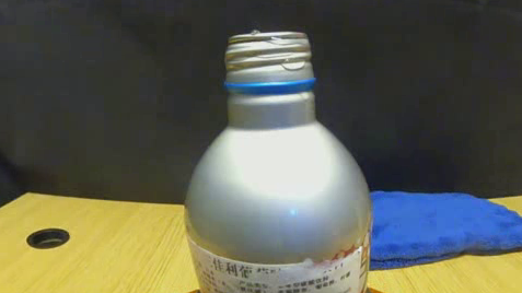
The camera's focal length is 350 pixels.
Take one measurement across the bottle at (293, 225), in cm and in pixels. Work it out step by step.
Actual size ≈ 5.0 cm
Endpoints: (186, 225), (370, 225)
Size in the image = 370 − 186 = 184 px
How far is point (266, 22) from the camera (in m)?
0.34
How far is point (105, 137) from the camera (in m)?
0.38
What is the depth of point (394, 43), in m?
0.34
